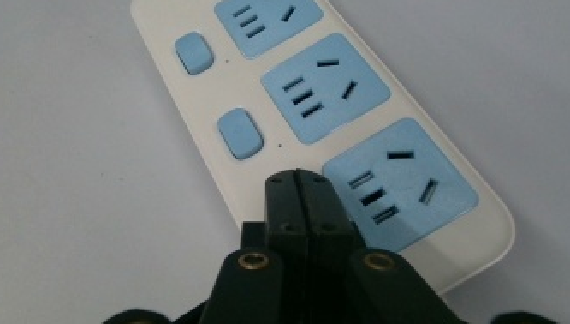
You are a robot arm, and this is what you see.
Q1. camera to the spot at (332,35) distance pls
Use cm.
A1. 14 cm

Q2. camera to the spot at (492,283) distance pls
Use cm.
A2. 13 cm

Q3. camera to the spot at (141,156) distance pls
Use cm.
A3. 16 cm

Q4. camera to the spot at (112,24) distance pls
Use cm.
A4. 20 cm

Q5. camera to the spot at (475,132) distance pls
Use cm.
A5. 14 cm

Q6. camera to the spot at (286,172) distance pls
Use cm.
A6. 12 cm

